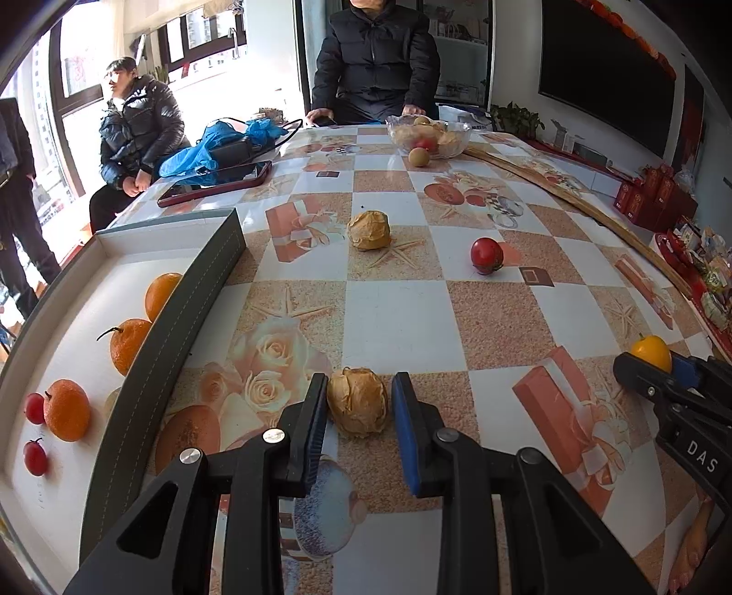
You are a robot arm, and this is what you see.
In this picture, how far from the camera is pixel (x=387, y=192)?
26.1 centimetres

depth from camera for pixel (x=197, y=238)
20.3 centimetres

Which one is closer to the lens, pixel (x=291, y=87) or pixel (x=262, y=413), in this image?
pixel (x=262, y=413)

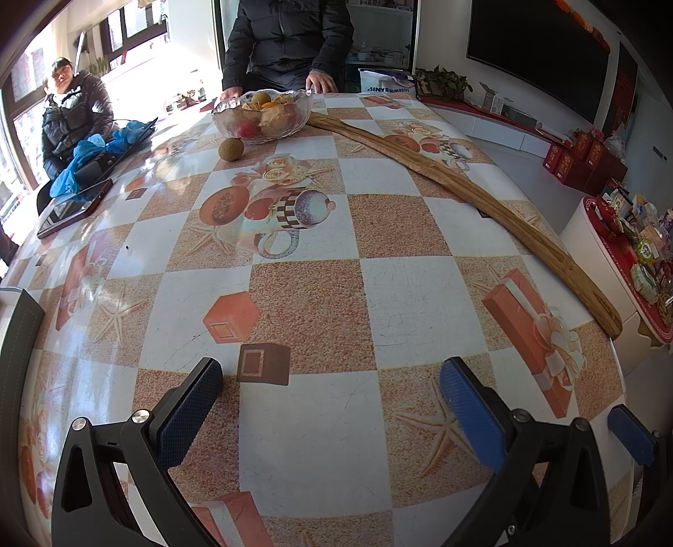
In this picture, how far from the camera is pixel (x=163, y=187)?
21.2 centimetres

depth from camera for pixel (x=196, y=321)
12.6 centimetres

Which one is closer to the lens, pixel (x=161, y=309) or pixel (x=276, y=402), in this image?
pixel (x=276, y=402)

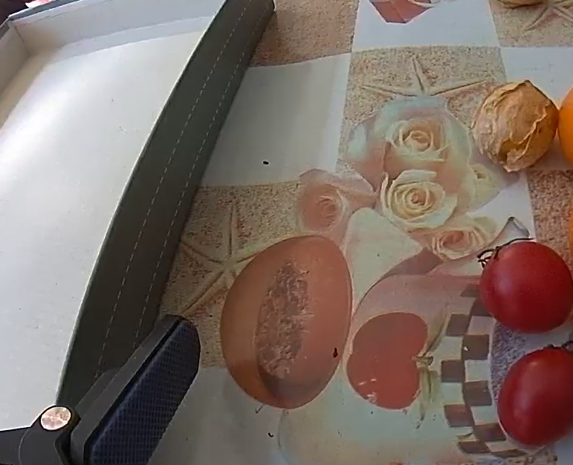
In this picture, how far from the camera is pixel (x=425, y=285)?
12.3 centimetres

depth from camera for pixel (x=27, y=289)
16.7 centimetres

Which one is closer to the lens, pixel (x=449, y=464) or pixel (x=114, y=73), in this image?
pixel (x=449, y=464)

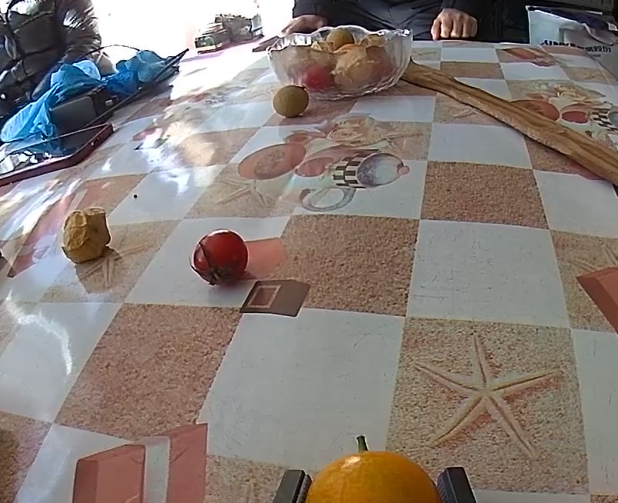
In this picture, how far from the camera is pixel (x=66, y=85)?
47.7 centimetres

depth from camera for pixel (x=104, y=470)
13.6 centimetres

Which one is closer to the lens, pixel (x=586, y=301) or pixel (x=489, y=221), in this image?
pixel (x=586, y=301)

